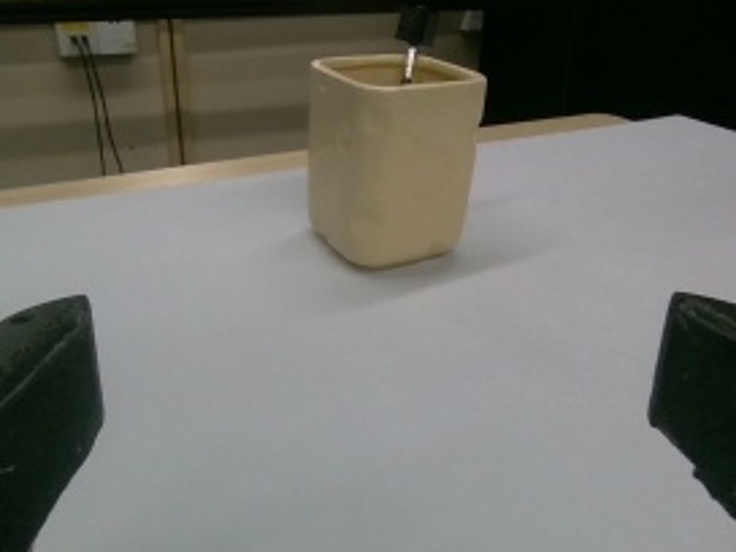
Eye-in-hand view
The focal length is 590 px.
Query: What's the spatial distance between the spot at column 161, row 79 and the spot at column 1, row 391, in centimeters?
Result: 152.5 centimeters
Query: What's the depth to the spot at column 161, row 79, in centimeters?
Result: That's 142.3 centimeters.
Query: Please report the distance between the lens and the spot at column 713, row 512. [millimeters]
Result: About 222 millimeters.
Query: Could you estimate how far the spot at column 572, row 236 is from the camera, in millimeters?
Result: Roughly 416 millimeters.
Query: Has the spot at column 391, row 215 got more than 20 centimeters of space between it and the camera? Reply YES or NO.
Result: YES.
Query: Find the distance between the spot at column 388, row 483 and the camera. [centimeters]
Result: 22.0 centimeters or so.
